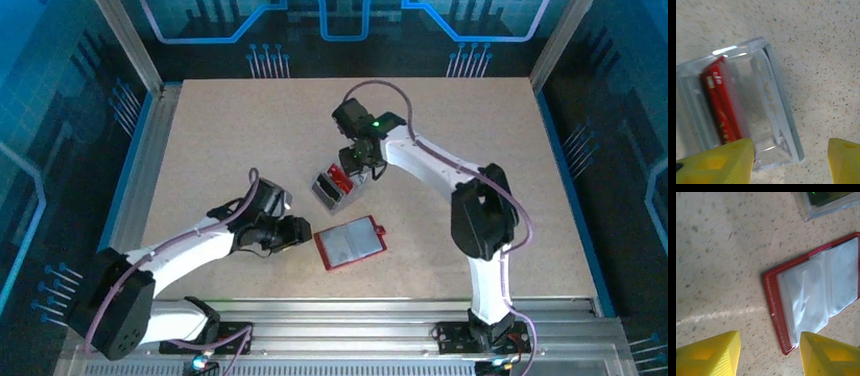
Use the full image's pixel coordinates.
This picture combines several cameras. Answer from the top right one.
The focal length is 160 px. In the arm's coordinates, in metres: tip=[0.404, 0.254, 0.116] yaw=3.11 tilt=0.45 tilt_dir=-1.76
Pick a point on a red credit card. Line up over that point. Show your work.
Red credit card: pixel (720, 104)
Where the gripper would land: (787, 133)
Offset right in the image ~ -0.056 m
Offset up in the image ~ 0.017 m
Image right, in the arm's axes = (cos(yaw), sin(yaw)) = (cos(3.11), sin(3.11)) = (-1.000, 0.032)
Image up, in the arm's axes = (-sin(yaw), cos(yaw)) = (-0.032, -1.000)
Move = offset right * image right + offset up * image up = -0.056 * (-1.000, 0.032) + 0.017 * (-0.032, -1.000) = (0.055, -0.019) m
Target = tip + move = (0.404, 0.254) + (0.055, -0.019) = (0.459, 0.235) m
Length of the move = sqrt(0.055**2 + (-0.019)**2) = 0.058 m
Lined up already (within 0.02 m)? 0.058 >= 0.02, so no
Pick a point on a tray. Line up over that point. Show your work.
Tray: pixel (785, 121)
Where the gripper would land: (787, 133)
Offset right in the image ~ -0.001 m
Offset up in the image ~ 0.008 m
Image right, in the arm's axes = (cos(yaw), sin(yaw)) = (cos(3.11), sin(3.11)) = (-1.000, 0.032)
Image up, in the arm's axes = (-sin(yaw), cos(yaw)) = (-0.032, -1.000)
Move = offset right * image right + offset up * image up = -0.001 * (-1.000, 0.032) + 0.008 * (-0.032, -1.000) = (0.001, -0.008) m
Target = tip + move = (0.404, 0.254) + (0.001, -0.008) = (0.405, 0.246) m
Length of the move = sqrt(0.001**2 + (-0.008)**2) = 0.008 m
Lined up already (within 0.02 m)? 0.008 < 0.02, so yes
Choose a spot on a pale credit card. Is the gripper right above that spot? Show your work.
Pale credit card: pixel (768, 91)
Where the gripper would land: (787, 133)
Offset right in the image ~ -0.014 m
Offset up in the image ~ 0.030 m
Image right, in the arm's axes = (cos(yaw), sin(yaw)) = (cos(3.11), sin(3.11)) = (-1.000, 0.032)
Image up, in the arm's axes = (-sin(yaw), cos(yaw)) = (-0.032, -1.000)
Move = offset right * image right + offset up * image up = -0.014 * (-1.000, 0.032) + 0.030 * (-0.032, -1.000) = (0.013, -0.030) m
Target = tip + move = (0.404, 0.254) + (0.013, -0.030) = (0.417, 0.224) m
Length of the move = sqrt(0.013**2 + (-0.030)**2) = 0.033 m
Lined up (within 0.02 m)? 0.033 >= 0.02, so no
